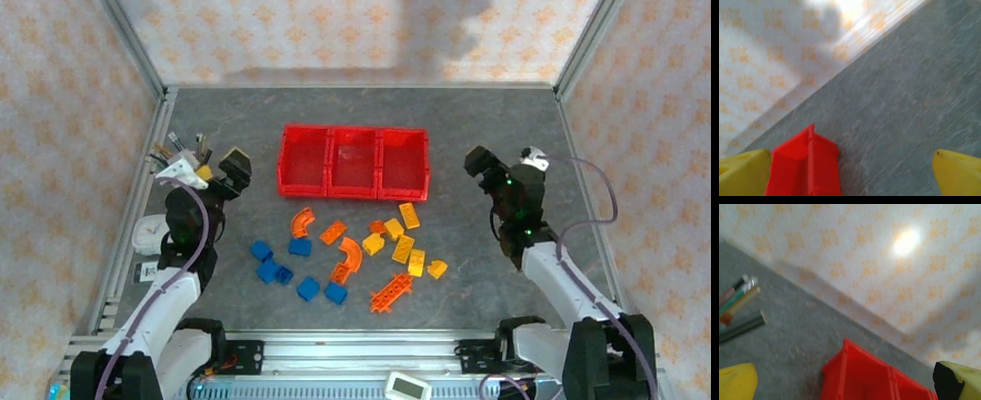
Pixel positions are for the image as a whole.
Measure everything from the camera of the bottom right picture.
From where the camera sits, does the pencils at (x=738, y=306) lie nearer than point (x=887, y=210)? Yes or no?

yes

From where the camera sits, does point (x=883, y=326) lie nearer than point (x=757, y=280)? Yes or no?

no

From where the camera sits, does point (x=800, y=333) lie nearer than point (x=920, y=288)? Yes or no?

yes

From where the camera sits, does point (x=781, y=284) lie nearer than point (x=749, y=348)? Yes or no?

no

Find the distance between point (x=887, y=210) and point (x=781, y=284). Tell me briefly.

33.1 cm

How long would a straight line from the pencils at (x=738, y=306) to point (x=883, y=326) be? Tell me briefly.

The distance is about 51.7 cm.

